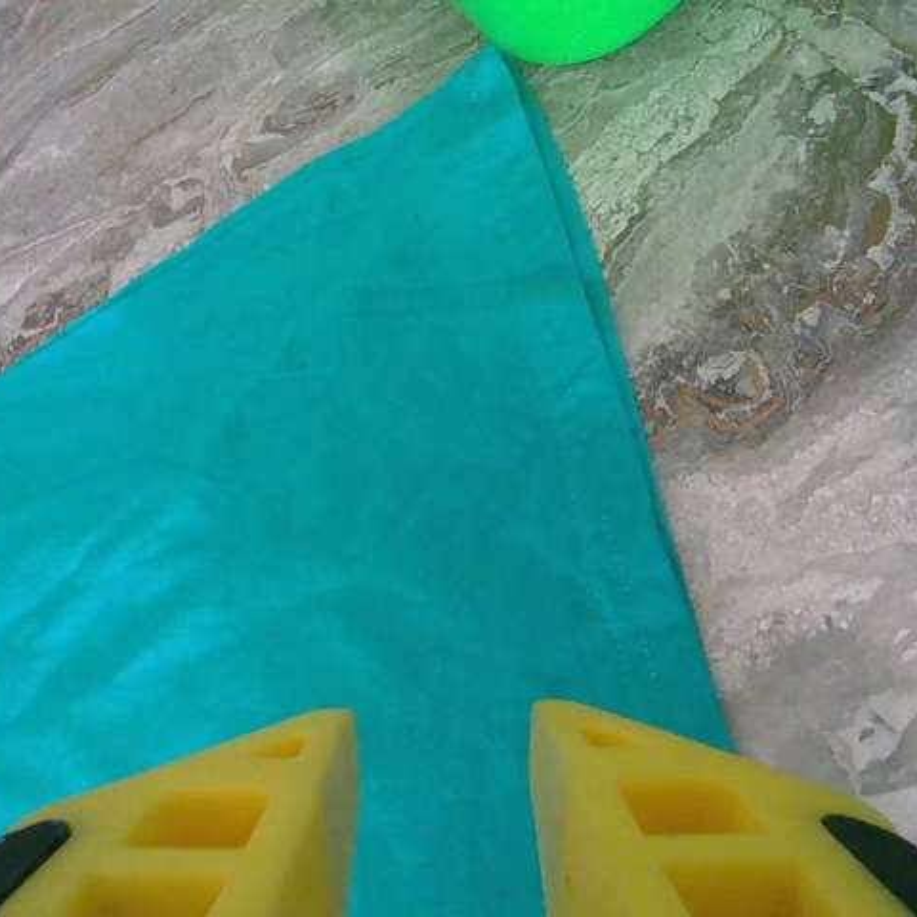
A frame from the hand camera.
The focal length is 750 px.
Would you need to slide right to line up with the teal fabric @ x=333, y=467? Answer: No
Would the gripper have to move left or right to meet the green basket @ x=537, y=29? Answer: Right
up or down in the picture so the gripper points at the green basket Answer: Up
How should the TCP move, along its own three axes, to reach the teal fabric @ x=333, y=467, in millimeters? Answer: Left 31 millimetres, down 23 millimetres, forward 128 millimetres
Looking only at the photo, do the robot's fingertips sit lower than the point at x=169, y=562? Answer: Yes
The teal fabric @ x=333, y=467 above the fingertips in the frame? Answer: Yes
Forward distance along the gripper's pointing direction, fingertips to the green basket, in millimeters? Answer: 162 millimetres
